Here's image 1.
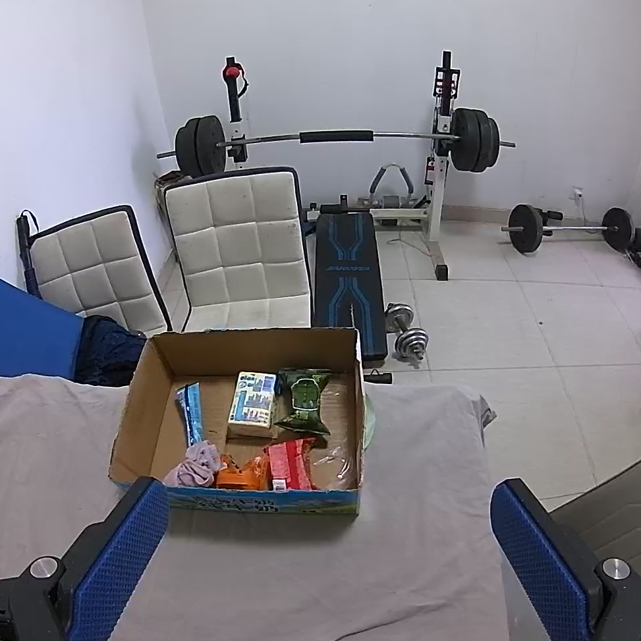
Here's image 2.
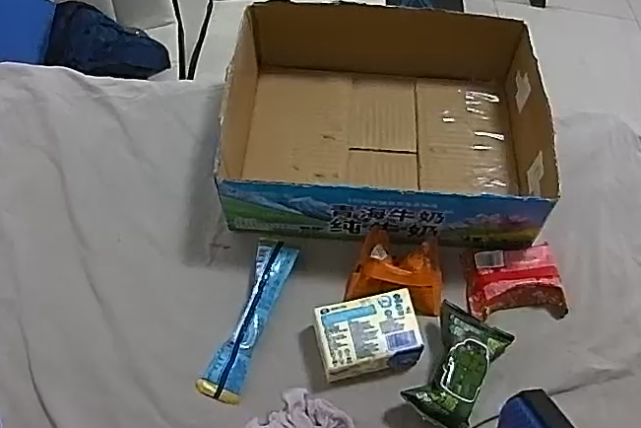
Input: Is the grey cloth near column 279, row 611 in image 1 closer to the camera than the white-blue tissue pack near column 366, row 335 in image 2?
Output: yep
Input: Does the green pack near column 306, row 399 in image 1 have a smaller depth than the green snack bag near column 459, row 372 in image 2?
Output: nope
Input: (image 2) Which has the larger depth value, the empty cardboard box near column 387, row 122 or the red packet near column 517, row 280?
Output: the empty cardboard box
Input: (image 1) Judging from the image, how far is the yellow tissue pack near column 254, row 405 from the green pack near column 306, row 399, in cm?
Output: about 7.7 cm
